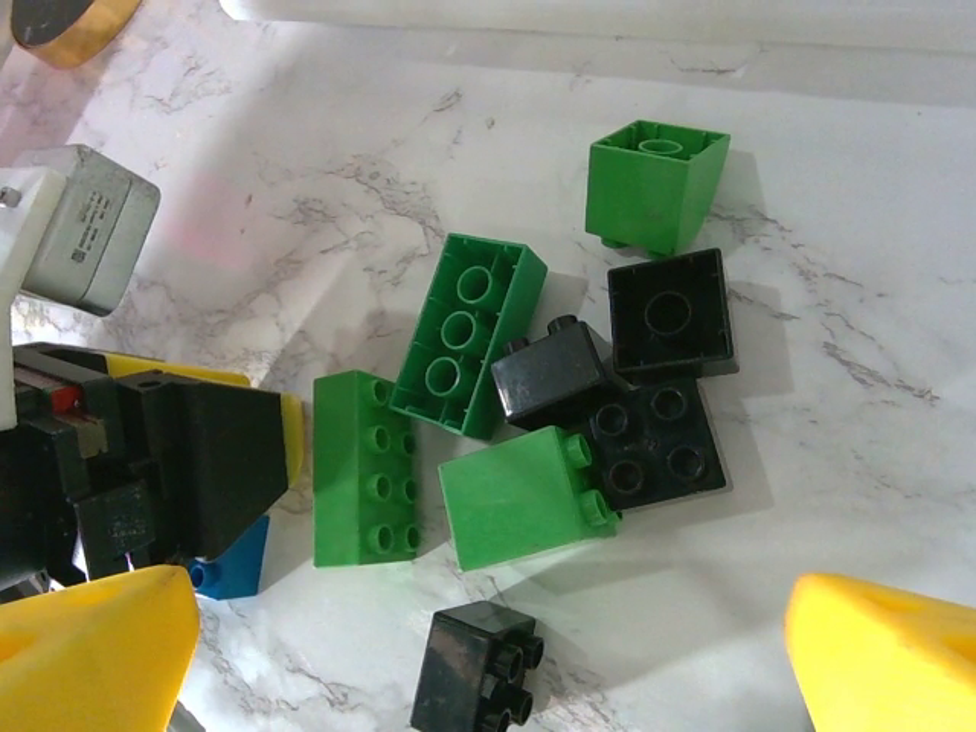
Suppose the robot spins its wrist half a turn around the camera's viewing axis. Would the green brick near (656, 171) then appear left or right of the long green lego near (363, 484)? left
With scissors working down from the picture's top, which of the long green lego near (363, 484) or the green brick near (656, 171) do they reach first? the green brick
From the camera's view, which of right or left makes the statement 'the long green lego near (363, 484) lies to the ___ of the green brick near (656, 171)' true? left
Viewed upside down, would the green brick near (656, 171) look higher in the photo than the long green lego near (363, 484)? no
